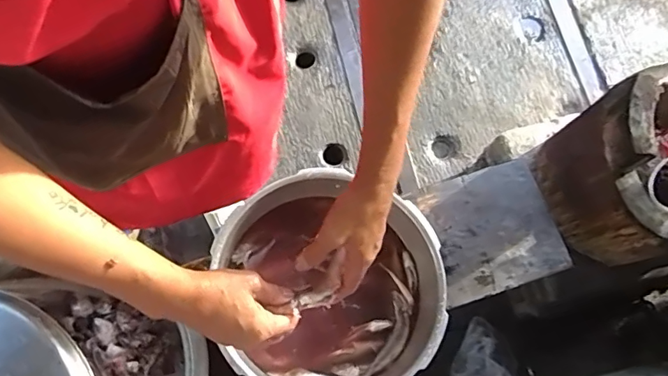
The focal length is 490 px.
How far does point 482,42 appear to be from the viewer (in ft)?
4.736

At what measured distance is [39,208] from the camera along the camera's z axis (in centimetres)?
32.1

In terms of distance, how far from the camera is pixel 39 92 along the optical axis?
32.8cm

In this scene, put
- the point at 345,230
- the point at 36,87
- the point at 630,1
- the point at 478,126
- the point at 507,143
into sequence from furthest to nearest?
the point at 630,1 → the point at 478,126 → the point at 507,143 → the point at 345,230 → the point at 36,87

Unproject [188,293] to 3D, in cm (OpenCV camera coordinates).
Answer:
(-12.5, 9.0, 40.3)

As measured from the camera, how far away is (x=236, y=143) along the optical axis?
0.579 metres

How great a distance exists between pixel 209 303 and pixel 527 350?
106.7 centimetres

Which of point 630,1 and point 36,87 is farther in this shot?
point 630,1

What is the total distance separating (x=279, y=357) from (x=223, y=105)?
36.5cm

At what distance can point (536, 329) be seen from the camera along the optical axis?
4.235ft

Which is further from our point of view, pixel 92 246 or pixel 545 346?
pixel 545 346

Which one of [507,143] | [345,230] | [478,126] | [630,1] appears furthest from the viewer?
[630,1]

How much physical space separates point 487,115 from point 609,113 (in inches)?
20.19

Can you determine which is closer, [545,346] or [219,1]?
[219,1]

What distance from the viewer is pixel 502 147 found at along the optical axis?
1.152 m

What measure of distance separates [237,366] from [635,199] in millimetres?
706

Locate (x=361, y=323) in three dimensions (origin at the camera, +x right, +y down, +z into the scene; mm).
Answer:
(36, 193, 697)

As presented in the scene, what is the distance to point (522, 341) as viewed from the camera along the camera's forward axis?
126.9 centimetres

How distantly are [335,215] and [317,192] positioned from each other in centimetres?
23.4

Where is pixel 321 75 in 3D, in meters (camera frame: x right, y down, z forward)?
(-0.041, -0.312, 1.398)

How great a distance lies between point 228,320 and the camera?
42.0cm

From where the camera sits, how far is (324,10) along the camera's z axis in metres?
1.460

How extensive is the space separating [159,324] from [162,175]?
0.232 meters
